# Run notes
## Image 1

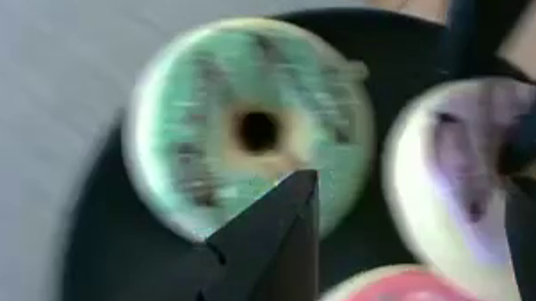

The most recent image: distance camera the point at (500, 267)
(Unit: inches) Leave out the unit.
6.5
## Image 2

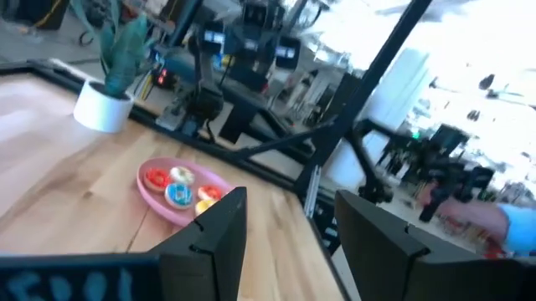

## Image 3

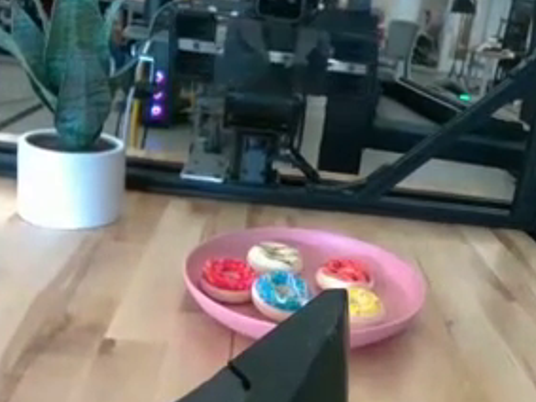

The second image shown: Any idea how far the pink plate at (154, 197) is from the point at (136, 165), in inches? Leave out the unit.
3.9
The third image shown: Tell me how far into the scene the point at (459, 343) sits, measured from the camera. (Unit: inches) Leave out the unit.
17.0
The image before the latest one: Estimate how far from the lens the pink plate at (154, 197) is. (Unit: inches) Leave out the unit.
17.2
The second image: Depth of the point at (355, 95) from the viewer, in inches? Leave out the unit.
26.9
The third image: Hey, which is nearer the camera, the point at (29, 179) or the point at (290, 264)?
point at (290, 264)
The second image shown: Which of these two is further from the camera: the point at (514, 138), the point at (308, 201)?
point at (514, 138)
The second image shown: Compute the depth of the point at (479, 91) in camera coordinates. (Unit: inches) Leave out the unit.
136.0
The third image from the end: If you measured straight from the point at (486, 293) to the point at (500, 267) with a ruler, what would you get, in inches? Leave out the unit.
0.3
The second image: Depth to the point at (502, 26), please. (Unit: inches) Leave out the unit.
126.8
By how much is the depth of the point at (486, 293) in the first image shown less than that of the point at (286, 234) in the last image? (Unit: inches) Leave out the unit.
14.2
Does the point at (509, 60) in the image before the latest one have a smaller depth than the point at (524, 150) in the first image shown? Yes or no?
no
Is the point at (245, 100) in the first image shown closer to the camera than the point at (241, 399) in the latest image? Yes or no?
no
